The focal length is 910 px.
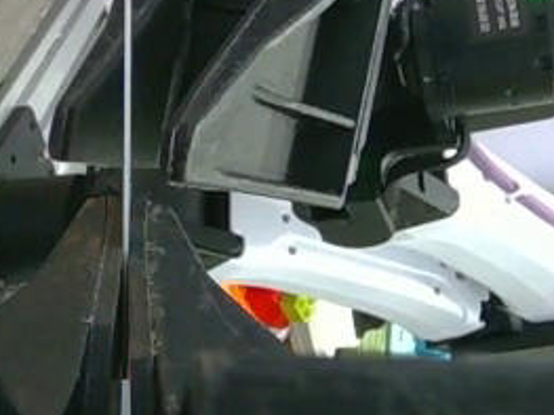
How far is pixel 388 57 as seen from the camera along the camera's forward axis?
0.344 meters

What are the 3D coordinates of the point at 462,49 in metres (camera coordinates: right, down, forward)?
(0.064, -0.056, 0.329)

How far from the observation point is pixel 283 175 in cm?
24.3

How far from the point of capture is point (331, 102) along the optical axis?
0.252m

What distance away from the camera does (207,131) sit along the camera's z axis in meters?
0.199

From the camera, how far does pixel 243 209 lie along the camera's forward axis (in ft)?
1.638

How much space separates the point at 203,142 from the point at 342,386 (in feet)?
0.542

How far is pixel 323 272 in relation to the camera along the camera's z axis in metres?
0.525

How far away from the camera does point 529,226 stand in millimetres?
500

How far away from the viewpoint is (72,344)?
8.5 centimetres

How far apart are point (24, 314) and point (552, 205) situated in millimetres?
466

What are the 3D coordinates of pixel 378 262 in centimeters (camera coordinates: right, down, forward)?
(5.5, 2.9, 53.6)

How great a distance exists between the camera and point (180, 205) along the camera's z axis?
0.478m

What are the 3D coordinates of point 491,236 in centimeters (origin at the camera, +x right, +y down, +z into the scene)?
(10.6, 1.3, 48.4)
